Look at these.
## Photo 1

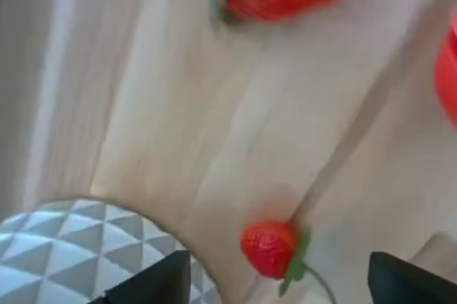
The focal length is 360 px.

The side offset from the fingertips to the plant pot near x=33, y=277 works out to eight centimetres to the left.
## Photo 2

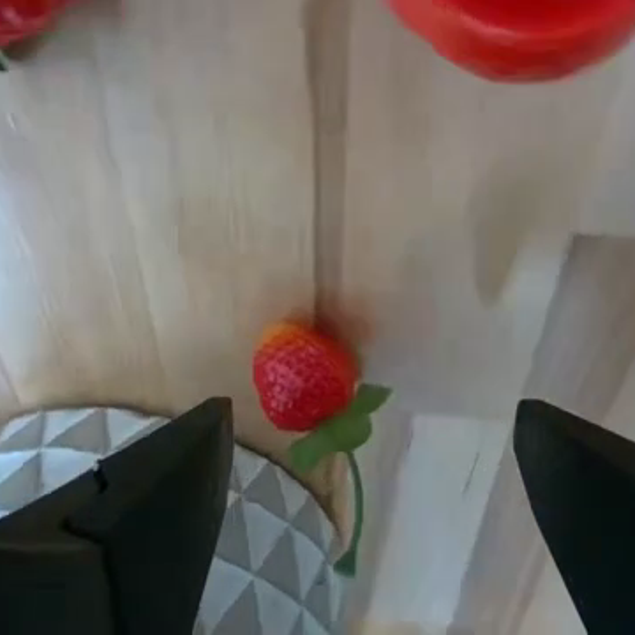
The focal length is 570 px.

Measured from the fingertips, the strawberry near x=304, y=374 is two centimetres away.
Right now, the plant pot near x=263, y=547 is five centimetres from the gripper tips.
